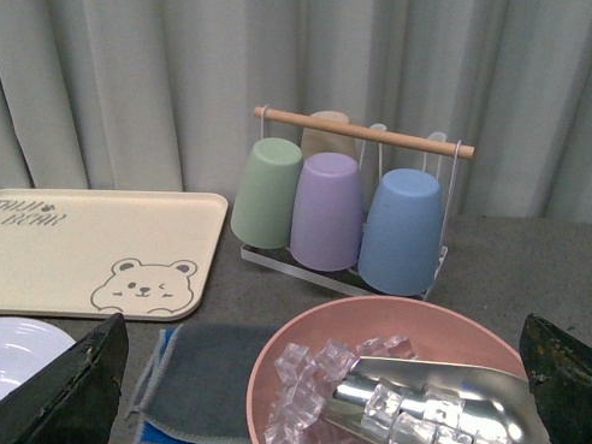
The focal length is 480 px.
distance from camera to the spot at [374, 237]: 46.3 cm
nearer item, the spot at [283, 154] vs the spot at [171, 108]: the spot at [283, 154]
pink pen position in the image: not found
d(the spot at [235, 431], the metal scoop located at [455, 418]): 17.2 cm
